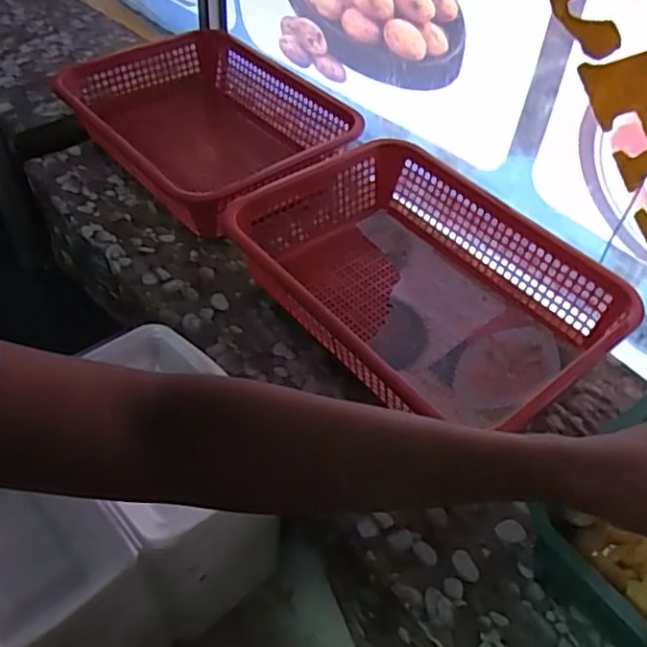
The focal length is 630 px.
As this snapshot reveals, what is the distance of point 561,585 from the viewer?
492 mm

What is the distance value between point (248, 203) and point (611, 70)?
1.138ft

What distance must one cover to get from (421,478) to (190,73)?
76.5 cm

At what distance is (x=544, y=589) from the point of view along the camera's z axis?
0.492 m

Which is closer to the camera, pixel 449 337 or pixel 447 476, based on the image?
pixel 447 476

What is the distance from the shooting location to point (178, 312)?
0.649 m

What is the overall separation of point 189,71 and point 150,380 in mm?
689

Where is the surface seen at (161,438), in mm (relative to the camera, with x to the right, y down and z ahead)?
(-95, 67, 371)

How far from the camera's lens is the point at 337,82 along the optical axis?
1.019m

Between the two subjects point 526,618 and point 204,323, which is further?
point 204,323

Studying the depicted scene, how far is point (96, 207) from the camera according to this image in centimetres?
75.1

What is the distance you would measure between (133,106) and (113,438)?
690 millimetres

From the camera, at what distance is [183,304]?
0.655 meters

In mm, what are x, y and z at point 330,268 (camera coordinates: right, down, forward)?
(8, -61, 701)

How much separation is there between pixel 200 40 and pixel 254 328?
489 mm

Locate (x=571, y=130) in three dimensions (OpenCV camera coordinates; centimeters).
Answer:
(30.8, -24.0, 78.5)

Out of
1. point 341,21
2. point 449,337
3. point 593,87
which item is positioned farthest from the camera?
point 341,21

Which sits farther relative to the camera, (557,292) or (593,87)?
(557,292)

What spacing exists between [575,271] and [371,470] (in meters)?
0.358

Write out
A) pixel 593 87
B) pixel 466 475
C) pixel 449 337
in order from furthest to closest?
1. pixel 449 337
2. pixel 593 87
3. pixel 466 475

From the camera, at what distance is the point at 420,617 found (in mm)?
476

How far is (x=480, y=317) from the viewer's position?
66.4 cm

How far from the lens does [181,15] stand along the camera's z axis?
1.220 m
